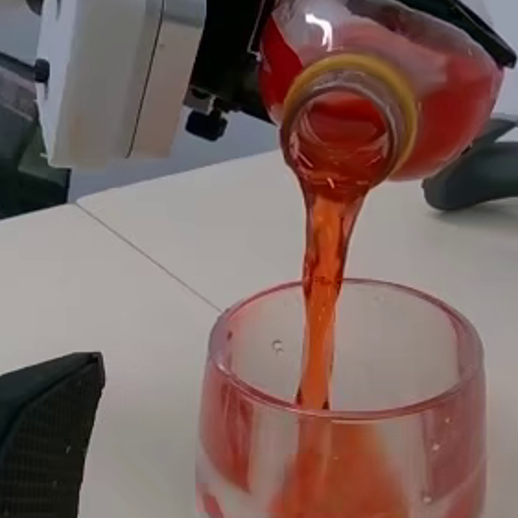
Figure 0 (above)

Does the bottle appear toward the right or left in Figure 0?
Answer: Right
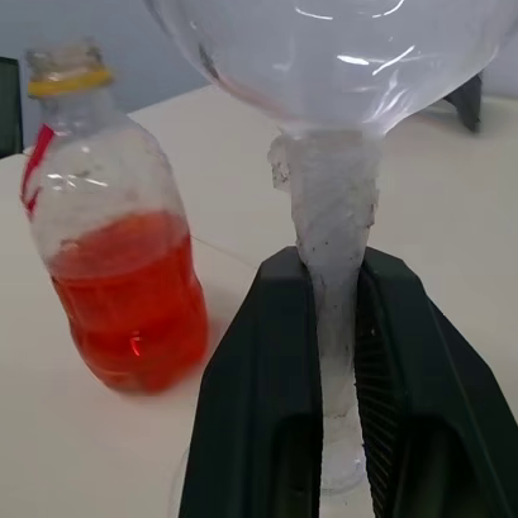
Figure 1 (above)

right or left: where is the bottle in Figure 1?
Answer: Left
